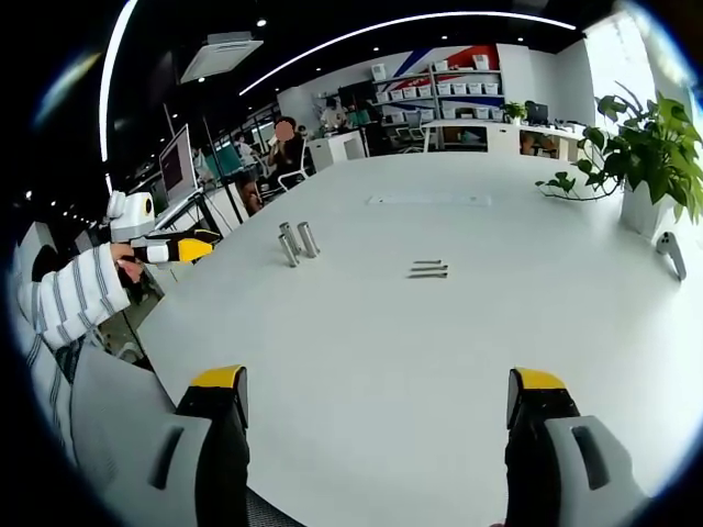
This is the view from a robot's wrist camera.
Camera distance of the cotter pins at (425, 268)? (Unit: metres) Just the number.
0.326
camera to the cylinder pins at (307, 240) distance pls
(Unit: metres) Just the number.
0.397
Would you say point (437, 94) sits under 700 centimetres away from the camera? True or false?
True.
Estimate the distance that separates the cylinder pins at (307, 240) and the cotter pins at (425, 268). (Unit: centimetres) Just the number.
20.7
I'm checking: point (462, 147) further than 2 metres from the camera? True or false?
True.
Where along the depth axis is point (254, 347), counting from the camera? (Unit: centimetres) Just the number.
27.2
